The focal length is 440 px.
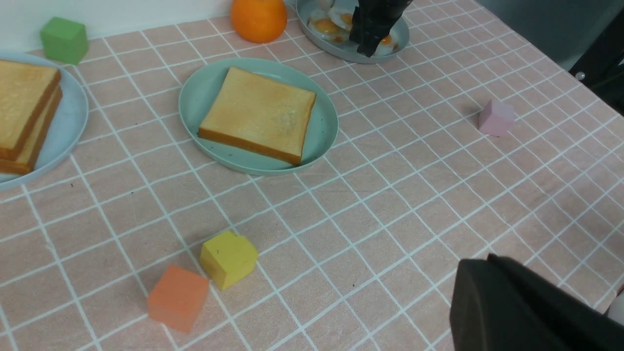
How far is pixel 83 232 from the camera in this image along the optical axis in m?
0.399

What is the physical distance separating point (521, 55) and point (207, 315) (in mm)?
779

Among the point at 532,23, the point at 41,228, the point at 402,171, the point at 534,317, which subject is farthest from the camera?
the point at 532,23

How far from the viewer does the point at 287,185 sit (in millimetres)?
500

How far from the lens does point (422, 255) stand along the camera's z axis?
48.7 centimetres

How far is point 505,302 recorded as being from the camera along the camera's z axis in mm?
94

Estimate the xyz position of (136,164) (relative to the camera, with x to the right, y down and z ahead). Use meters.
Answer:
(-0.187, -0.018, 0.463)

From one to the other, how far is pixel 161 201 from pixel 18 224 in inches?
4.73

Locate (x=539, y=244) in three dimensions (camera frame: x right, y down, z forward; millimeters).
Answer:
(275, 78, 542)

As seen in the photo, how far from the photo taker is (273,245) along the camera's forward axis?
44.4 cm

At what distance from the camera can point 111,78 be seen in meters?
0.533

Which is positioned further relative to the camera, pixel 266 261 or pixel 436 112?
pixel 436 112

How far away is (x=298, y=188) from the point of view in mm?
501

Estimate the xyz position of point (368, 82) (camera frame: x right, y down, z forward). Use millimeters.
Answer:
(81, -151, 671)

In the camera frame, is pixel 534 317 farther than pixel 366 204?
No

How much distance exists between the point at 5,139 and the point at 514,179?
0.594 metres

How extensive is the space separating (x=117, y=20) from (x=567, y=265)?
631 mm

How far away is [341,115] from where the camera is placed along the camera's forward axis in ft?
1.989

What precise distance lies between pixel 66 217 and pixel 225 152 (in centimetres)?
17.1

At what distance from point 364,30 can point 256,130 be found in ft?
0.666

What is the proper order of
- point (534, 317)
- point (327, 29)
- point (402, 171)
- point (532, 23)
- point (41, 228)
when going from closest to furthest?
point (534, 317), point (41, 228), point (402, 171), point (327, 29), point (532, 23)

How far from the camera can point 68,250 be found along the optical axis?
1.262 ft
